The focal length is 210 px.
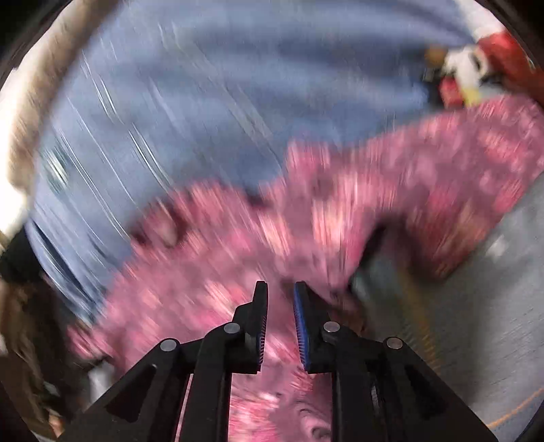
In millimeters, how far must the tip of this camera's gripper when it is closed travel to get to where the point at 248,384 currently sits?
87

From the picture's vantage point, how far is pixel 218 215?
274 mm

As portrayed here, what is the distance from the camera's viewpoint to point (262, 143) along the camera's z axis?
0.710 ft

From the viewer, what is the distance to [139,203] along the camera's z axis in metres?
0.272

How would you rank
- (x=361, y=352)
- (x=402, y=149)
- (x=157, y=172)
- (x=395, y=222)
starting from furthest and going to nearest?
(x=157, y=172)
(x=402, y=149)
(x=395, y=222)
(x=361, y=352)

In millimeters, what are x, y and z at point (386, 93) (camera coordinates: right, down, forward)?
(128, -162, 176)

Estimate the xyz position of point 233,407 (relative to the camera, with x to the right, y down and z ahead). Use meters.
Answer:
(-0.035, 0.145, 0.127)

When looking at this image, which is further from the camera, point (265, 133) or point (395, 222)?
point (265, 133)

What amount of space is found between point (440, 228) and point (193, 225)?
0.293 meters

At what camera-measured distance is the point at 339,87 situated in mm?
175

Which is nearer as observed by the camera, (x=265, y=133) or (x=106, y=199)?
(x=265, y=133)

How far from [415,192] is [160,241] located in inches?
13.61

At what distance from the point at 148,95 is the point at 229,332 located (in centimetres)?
28.1

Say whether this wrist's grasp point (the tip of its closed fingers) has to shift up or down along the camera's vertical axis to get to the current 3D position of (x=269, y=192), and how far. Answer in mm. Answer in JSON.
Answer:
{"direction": "up", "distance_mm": 86}

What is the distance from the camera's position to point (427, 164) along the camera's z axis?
159 millimetres

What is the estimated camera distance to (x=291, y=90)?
17.9cm

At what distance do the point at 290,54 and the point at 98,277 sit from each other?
58.5 cm

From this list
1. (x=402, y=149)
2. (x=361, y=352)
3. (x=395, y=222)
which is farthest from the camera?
(x=402, y=149)

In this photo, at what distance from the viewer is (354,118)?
0.632 ft

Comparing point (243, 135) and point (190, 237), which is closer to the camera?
point (243, 135)

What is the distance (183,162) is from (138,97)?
0.394 feet

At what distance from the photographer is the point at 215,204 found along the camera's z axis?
0.888 ft

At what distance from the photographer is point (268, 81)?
17.4 centimetres

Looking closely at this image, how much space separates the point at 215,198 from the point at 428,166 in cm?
25.5

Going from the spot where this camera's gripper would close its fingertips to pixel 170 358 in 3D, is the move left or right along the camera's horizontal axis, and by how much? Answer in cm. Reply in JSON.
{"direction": "left", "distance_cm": 4.0}

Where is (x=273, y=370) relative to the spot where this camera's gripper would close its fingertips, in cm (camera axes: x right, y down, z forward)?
(-0.2, 6.5, 0.1)

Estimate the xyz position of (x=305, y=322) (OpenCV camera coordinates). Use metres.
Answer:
(0.013, 0.038, 0.082)
